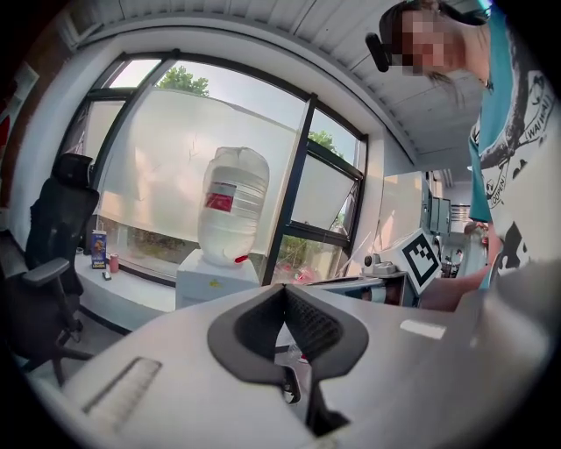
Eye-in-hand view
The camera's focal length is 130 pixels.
direct distance pixel (200, 142)–pixel (216, 274) (cm) ... 101.6
pixel (361, 188) observed depth (cm) ... 140.9
pixel (332, 172) observed depth (cm) ... 131.4
pixel (330, 266) z distance from camera (cm) ... 159.1
pixel (200, 142) distance from lens (cm) ... 85.4
pixel (176, 211) range from camera (cm) ... 83.9
shallower of pixel (168, 141) and pixel (216, 274) ... pixel (216, 274)
true distance pixel (176, 211) to pixel (361, 188) (cm) ... 185.8
